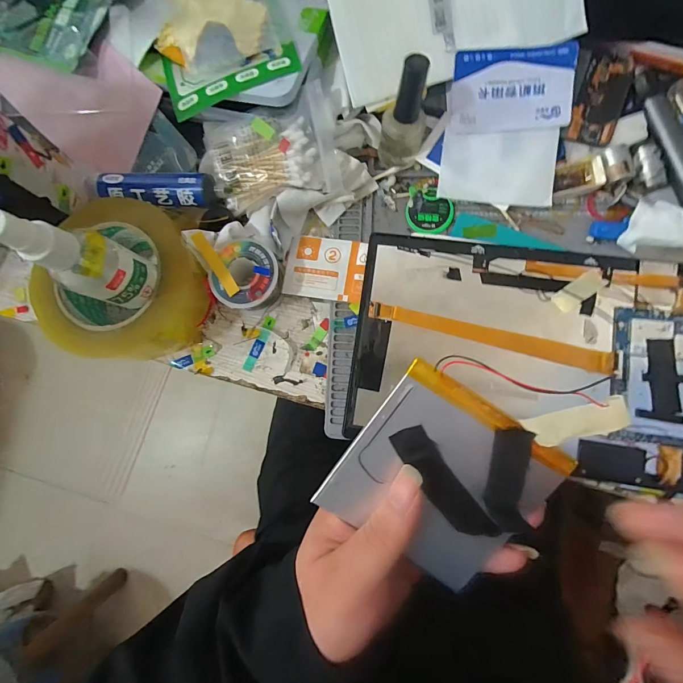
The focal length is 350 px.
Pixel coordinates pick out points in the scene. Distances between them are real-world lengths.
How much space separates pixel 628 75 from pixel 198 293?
0.365m

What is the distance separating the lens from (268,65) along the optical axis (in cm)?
25.1

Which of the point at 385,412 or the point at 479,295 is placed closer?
the point at 385,412

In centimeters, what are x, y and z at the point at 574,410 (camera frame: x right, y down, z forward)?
(10.8, 3.2, 16.2)

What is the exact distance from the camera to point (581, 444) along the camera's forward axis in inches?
9.60

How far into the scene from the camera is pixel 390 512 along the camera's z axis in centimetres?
16.9

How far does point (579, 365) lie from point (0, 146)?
0.412m

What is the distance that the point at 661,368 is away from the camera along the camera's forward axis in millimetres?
242

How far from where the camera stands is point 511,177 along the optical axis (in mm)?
265

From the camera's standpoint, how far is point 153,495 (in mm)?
1127

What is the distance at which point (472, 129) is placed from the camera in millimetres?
269

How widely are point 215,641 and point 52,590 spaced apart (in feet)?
3.992

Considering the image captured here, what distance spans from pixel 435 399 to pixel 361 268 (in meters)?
0.142

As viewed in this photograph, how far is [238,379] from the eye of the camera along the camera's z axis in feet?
0.950

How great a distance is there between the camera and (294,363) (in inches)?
11.25

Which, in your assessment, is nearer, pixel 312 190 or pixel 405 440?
pixel 405 440

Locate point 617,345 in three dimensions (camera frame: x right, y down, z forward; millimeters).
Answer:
(195, 3, 246)

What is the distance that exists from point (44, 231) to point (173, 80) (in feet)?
0.543

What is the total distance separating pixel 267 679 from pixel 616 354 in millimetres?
293

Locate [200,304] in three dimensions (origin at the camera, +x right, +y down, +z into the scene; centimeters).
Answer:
(-11.4, -3.0, 28.3)

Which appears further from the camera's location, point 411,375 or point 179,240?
point 179,240
